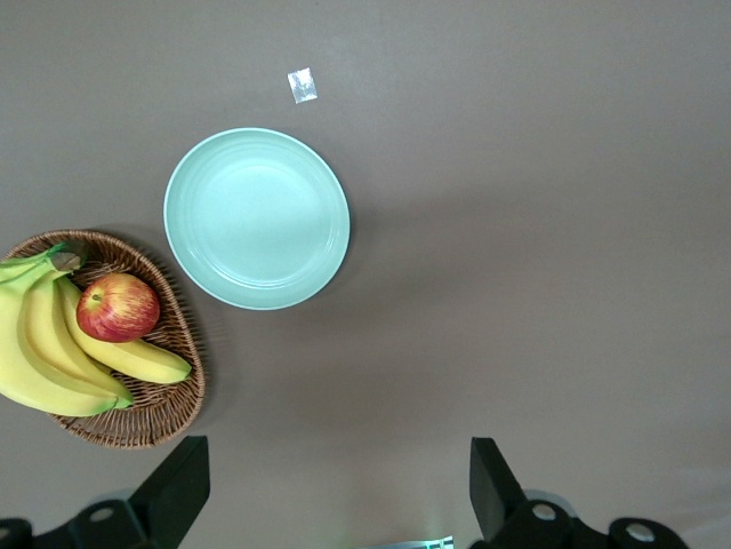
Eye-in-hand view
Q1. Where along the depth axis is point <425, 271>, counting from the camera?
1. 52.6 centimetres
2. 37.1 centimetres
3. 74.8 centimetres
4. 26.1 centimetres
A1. 1

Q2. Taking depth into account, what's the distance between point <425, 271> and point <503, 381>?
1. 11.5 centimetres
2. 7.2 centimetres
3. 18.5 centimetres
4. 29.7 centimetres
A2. 3

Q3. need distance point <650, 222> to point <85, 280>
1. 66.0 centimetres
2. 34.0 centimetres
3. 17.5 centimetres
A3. 1

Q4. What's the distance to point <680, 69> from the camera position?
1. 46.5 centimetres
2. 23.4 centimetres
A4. 1

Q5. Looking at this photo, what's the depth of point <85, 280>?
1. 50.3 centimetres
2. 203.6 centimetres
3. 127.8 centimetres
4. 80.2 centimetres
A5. 1

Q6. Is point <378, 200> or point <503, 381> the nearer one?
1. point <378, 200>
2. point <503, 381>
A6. 1

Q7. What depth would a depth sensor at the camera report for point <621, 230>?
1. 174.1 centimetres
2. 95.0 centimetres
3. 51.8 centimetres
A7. 3

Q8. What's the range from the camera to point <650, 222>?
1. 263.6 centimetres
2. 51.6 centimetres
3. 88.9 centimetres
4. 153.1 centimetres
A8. 2

